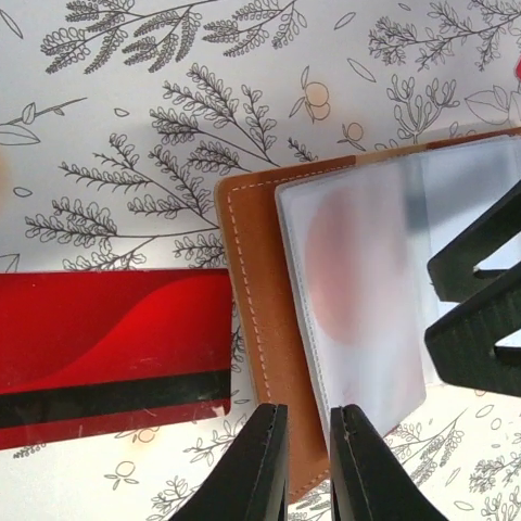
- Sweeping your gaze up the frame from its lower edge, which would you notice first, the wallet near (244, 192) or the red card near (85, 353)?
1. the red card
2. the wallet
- 1. the red card
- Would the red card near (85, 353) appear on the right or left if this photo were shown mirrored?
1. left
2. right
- 2. right
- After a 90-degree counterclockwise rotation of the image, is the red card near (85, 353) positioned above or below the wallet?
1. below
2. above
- 1. below
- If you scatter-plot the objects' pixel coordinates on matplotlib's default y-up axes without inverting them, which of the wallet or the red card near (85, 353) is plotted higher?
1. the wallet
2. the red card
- 2. the red card
